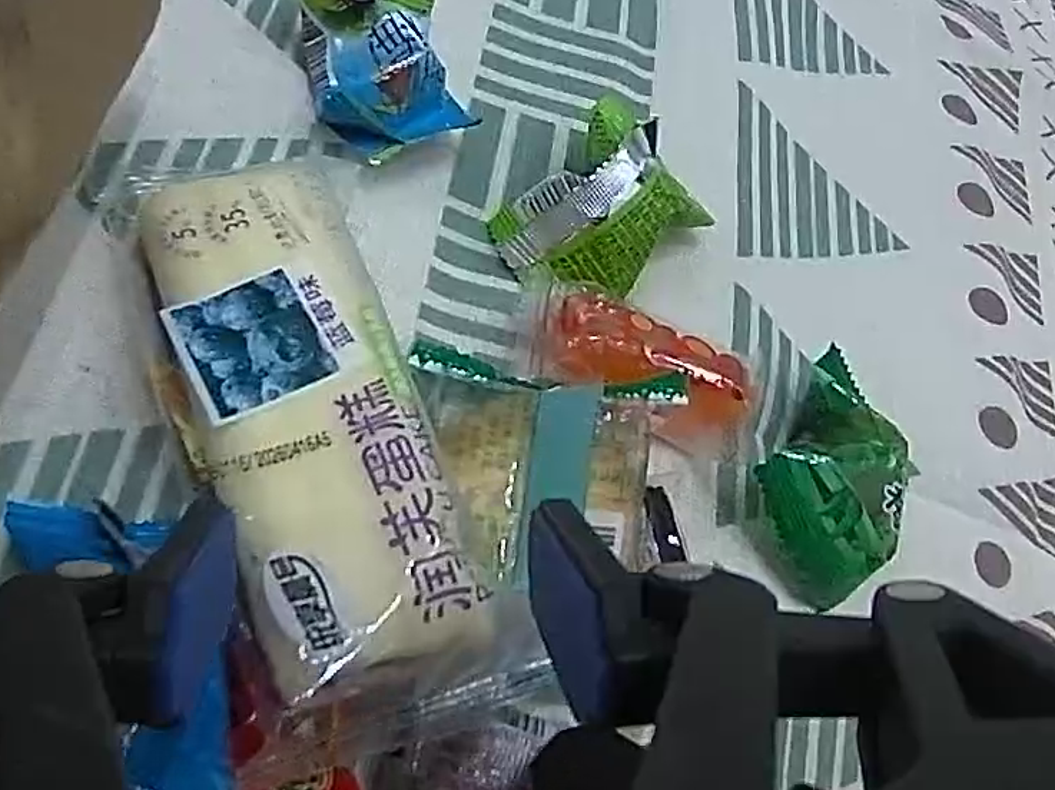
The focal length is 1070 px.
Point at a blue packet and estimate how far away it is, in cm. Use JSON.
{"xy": [371, 65], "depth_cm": 26.2}
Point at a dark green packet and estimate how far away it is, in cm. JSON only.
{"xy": [832, 485], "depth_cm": 23.0}
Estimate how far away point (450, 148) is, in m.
0.28
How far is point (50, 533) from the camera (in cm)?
17.7
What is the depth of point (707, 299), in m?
0.28
